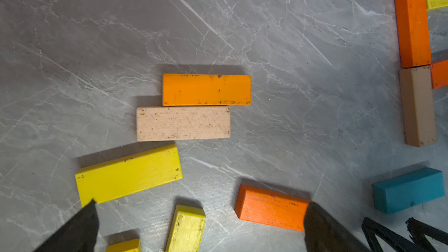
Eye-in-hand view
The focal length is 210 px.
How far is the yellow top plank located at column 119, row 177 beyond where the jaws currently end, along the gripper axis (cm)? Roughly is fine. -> Roughly 8 cm ahead of the tips.
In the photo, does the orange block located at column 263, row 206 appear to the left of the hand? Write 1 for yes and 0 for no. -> 0
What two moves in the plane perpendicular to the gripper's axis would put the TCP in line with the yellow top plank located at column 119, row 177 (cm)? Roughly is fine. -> Shift 7 cm left and 6 cm down.
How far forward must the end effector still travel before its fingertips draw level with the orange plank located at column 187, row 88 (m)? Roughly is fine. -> Approx. 0.12 m.
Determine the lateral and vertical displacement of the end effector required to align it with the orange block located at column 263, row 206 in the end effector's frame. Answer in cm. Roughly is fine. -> It's 6 cm right and 10 cm down in the gripper's frame.
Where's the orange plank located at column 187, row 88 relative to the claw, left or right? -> Going by the photo, left.
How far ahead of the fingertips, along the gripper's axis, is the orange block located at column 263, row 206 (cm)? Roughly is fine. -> It's 8 cm.
